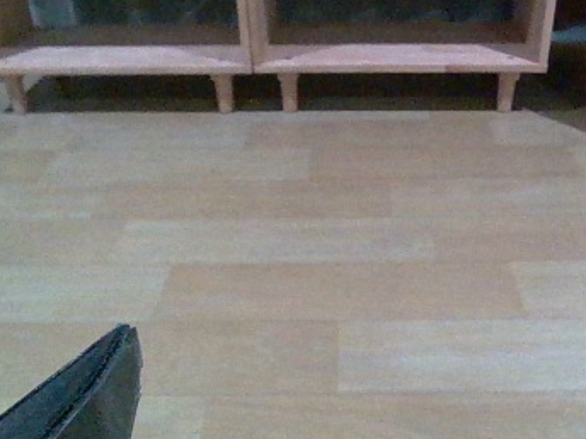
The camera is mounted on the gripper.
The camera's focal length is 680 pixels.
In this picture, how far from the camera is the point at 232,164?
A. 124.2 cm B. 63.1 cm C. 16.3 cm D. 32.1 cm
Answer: A
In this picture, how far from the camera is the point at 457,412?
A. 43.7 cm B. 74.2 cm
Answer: B
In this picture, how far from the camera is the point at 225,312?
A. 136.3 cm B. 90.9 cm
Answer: B
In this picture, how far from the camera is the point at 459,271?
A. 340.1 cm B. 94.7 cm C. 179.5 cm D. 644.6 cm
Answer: B
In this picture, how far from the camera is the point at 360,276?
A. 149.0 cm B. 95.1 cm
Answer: B
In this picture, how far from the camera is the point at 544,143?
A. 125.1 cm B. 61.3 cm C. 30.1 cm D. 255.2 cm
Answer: A
